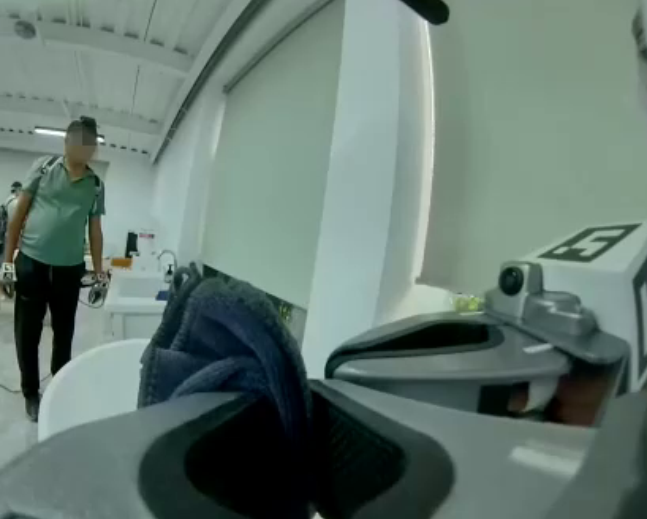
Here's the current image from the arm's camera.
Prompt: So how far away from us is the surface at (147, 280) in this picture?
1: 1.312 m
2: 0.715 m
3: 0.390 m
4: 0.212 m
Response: 1

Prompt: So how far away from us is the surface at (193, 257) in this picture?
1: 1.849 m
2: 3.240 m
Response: 1

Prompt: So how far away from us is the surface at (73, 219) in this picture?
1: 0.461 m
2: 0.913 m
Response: 2

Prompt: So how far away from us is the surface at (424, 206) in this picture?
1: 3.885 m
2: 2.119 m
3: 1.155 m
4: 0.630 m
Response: 4

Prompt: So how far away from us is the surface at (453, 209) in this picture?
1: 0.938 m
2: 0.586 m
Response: 2

